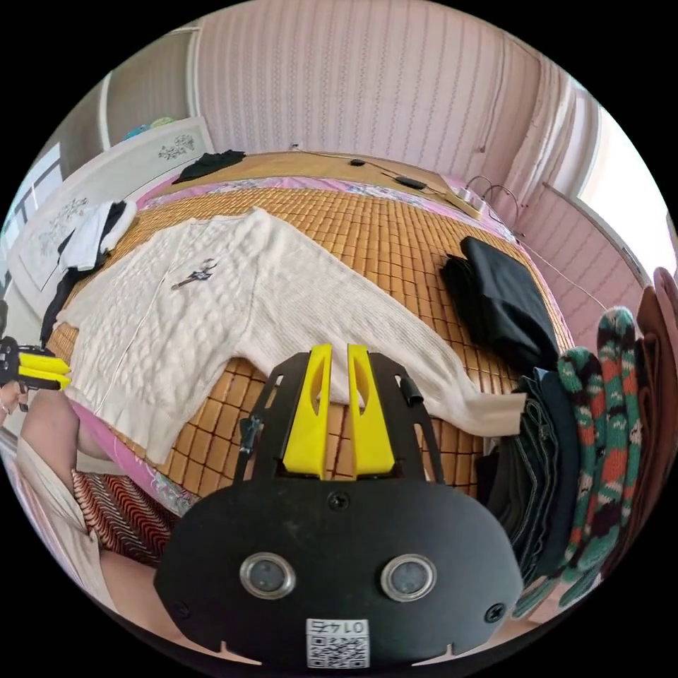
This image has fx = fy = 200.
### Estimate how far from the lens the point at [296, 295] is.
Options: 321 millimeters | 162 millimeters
321 millimeters

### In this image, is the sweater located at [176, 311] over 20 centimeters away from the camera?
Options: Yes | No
Yes

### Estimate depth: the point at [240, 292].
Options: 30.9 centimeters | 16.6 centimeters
30.9 centimeters

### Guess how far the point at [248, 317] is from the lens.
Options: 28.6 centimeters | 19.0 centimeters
28.6 centimeters

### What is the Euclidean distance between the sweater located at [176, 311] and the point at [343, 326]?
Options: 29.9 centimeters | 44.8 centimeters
29.9 centimeters

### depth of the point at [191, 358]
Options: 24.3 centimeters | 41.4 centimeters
24.3 centimeters

